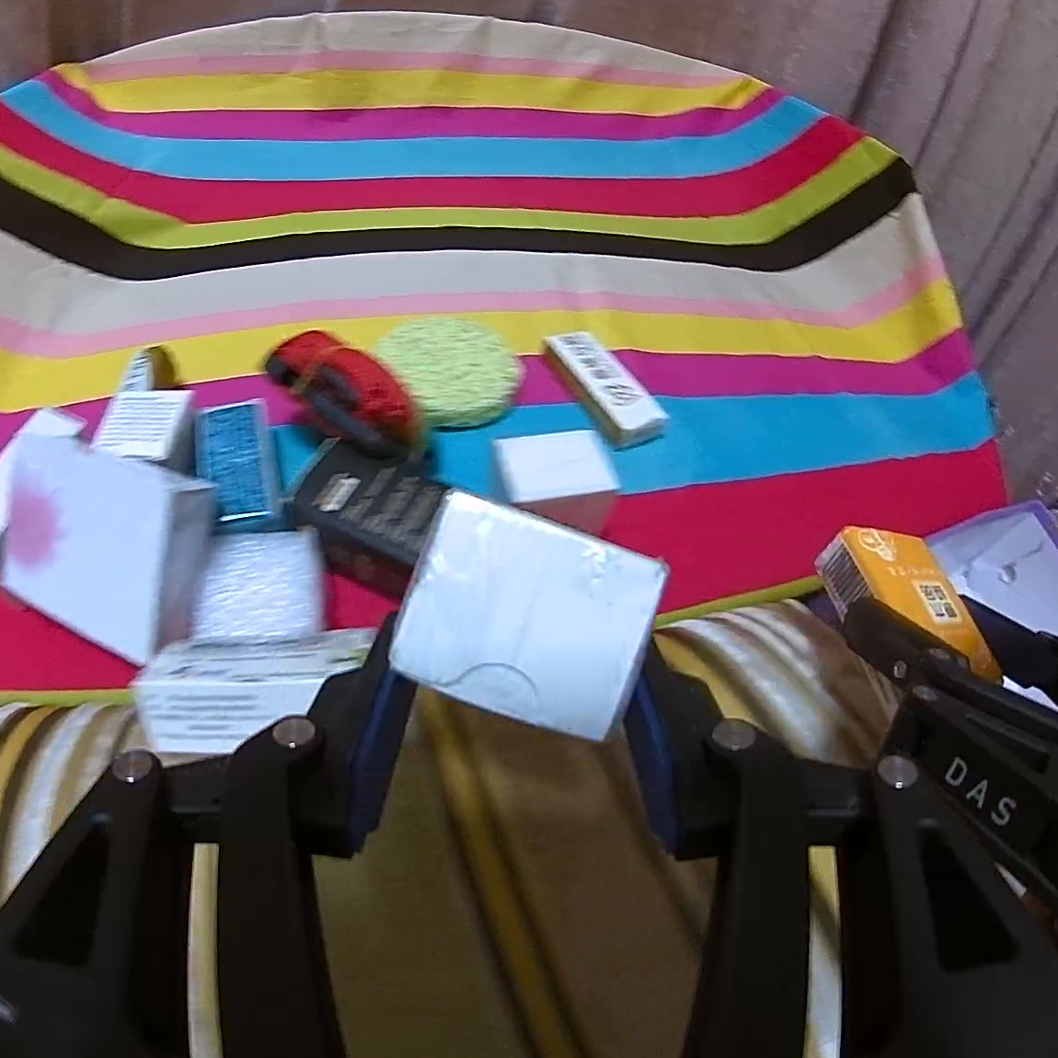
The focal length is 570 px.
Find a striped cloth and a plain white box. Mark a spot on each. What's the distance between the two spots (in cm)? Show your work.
Striped cloth: at (214, 193), depth ≈ 40.6 cm
Plain white box: at (557, 476), depth ≈ 22.0 cm
Difference in the image plane ≈ 38.1 cm
Depth difference = 40.6 - 22.0 = 18.6 cm
Total distance = sqrt(difference in the image plane^2 + depth difference^2) = sqrt(38.1^2 + 18.6^2) = 42.4 cm
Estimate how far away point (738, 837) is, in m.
0.06
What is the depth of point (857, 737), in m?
0.15
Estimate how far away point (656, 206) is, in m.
0.51
